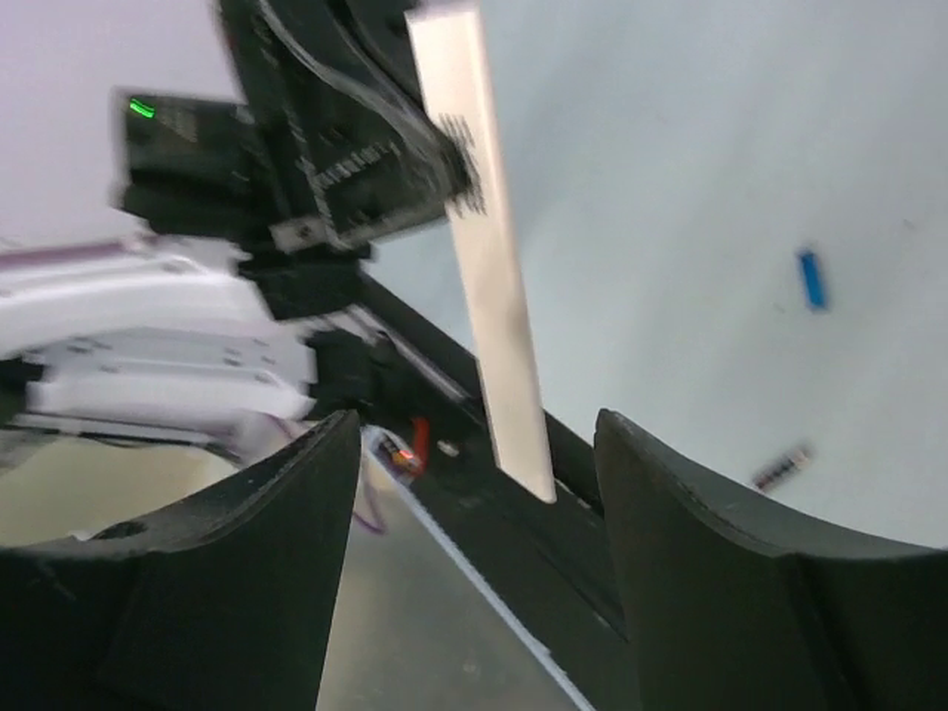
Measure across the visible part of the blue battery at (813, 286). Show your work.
Actual span: about 4.5 cm
Edge pixels: (806, 249), (819, 310)
Apparent span = sqrt((819 - 806)^2 + (310 - 249)^2) = 62 px
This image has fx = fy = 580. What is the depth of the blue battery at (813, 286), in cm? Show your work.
Distance = focal length * actual span / apparent span = 580 * 4.5 / 62 = 42.1 cm
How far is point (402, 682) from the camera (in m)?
0.57
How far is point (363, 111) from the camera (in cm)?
17.7
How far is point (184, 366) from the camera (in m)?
0.44
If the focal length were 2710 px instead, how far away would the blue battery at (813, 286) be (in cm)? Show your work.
Distance = focal length * actual span / apparent span = 2710 * 4.5 / 62 = 196.7 cm
